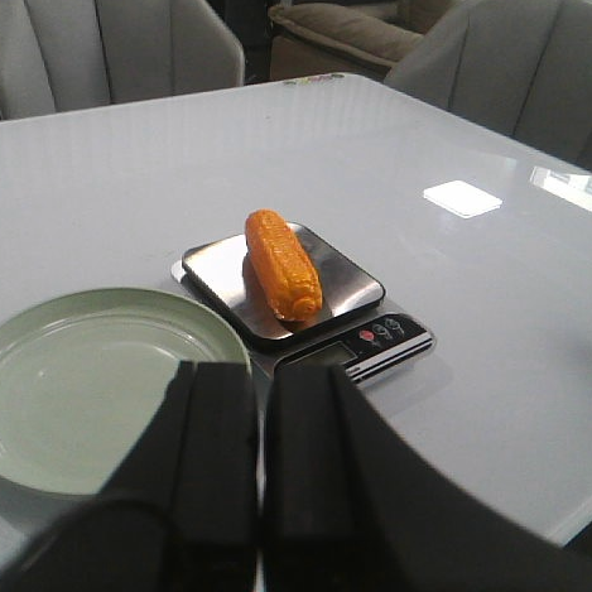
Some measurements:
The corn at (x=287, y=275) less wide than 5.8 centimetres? Yes.
